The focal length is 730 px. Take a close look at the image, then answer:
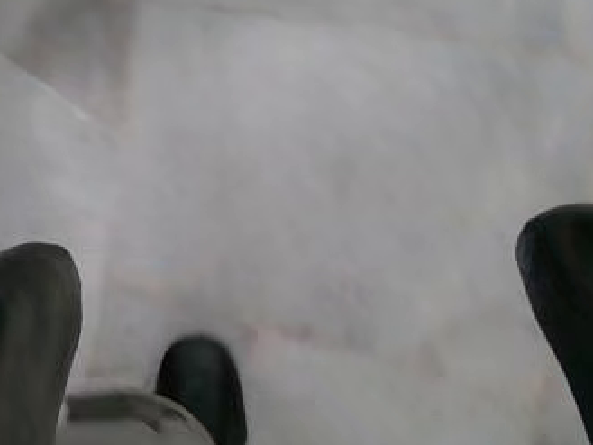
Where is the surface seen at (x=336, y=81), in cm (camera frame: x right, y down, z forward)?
(3.3, -12.2, 64.1)

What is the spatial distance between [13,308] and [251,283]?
1.853 ft

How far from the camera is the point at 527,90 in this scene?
0.652 meters

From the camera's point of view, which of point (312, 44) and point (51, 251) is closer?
point (51, 251)

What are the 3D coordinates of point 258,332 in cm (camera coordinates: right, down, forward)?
(-3.4, 9.8, 63.2)

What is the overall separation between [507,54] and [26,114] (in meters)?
0.428

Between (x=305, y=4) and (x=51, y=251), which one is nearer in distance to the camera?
(x=51, y=251)

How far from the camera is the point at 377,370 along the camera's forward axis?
0.638m

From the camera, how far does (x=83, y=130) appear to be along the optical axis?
62.6 cm

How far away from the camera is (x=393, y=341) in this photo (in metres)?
0.639

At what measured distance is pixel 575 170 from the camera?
2.144 ft

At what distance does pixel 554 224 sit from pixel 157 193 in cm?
55.0

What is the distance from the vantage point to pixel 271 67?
638 mm

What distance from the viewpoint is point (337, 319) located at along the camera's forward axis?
636 millimetres

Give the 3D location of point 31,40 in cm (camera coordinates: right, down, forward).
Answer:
(-24.0, -16.5, 62.7)

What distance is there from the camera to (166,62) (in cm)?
63.2

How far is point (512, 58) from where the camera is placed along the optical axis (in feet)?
2.141

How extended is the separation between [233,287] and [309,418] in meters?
0.132

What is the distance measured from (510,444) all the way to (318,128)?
1.045 feet

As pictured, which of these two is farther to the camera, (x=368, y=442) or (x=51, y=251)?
(x=368, y=442)

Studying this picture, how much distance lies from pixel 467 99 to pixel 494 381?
0.801 ft
